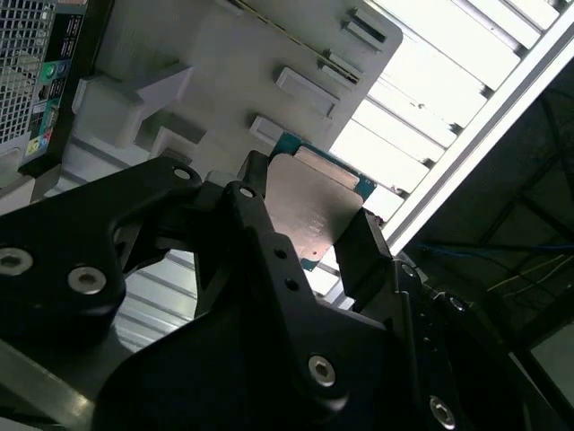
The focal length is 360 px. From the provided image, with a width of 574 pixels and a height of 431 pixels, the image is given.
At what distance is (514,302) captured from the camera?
58.72 inches

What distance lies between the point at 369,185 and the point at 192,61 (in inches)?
9.04

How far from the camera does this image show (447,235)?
1328 mm

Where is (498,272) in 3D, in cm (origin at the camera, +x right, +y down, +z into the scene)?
(85.1, 23.5, 140.8)

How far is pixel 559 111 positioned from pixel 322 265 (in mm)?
1170

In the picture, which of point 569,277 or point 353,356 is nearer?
point 353,356

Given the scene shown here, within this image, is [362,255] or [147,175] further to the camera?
[362,255]

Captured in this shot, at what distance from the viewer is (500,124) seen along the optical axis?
332 mm

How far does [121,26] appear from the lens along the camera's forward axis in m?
0.290

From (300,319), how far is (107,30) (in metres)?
0.319

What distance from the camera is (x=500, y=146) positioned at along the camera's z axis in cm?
117.6

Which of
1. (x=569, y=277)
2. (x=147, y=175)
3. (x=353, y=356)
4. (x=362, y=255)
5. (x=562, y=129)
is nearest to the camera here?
(x=353, y=356)

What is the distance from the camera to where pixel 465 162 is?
350 millimetres

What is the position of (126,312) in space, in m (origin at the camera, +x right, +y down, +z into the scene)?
(-0.202, 0.125, 0.449)

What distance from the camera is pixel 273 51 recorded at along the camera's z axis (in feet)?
0.983

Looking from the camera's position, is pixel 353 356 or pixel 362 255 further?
pixel 362 255

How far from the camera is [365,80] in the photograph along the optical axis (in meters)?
0.309

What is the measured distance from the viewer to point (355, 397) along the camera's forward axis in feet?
0.219

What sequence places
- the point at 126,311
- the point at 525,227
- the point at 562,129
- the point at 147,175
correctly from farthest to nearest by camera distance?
the point at 525,227 → the point at 562,129 → the point at 126,311 → the point at 147,175

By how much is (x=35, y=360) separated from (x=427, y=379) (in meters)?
0.070

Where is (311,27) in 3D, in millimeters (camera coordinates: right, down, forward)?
(21, -153, 291)

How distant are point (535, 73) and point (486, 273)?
129.3cm

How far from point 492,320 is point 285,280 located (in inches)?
62.40
